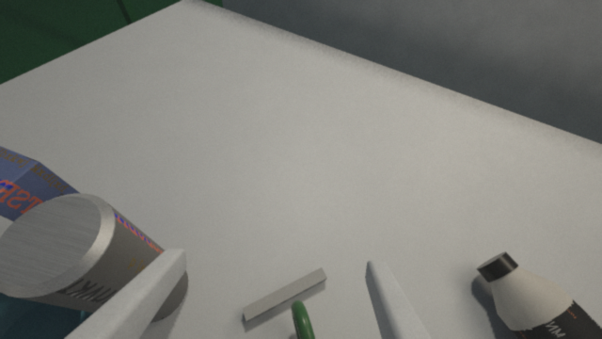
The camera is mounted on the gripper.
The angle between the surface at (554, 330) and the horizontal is 41 deg.
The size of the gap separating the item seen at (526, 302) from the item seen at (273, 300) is 0.139m.
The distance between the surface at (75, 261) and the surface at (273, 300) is 0.150m.
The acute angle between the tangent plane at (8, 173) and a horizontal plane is 0 deg.
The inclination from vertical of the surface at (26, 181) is 0 deg.
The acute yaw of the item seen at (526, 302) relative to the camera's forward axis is 32 deg.
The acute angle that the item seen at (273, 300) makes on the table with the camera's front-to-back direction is 60 deg.
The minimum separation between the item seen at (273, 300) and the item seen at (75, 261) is 0.054m.
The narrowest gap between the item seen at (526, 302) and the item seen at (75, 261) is 0.265m.
